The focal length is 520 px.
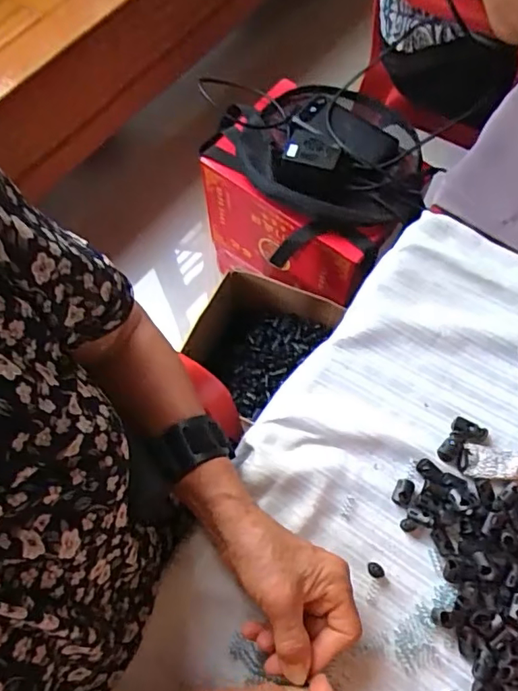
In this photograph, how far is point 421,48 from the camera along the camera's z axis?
0.72m

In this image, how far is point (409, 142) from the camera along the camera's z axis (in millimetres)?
782

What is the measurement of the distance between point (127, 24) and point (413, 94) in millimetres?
445

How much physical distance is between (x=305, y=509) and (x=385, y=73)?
665mm

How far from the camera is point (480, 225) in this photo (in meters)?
0.50

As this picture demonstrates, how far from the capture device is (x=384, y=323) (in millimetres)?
456

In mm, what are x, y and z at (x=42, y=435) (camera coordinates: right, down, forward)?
(-101, 43, 242)

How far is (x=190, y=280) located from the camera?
2828mm

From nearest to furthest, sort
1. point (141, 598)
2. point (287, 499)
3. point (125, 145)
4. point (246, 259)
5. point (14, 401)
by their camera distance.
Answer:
1. point (14, 401)
2. point (141, 598)
3. point (287, 499)
4. point (246, 259)
5. point (125, 145)

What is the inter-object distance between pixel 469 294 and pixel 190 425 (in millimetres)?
273

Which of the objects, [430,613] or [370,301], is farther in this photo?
[370,301]

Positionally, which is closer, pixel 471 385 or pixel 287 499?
pixel 287 499

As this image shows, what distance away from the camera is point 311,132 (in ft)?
2.47

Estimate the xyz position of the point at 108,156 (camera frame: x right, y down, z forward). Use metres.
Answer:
(-0.361, -0.445, 1.318)

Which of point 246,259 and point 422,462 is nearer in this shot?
point 422,462

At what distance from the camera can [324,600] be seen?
0.33m

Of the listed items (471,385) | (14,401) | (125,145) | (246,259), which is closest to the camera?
(14,401)

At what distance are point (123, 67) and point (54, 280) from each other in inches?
28.91

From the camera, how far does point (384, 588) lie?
1.235ft

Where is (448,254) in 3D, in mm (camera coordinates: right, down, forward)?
(173, -80, 486)

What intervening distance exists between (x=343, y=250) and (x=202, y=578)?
0.49m

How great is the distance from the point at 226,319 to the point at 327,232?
0.27 metres

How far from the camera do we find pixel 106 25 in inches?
33.50
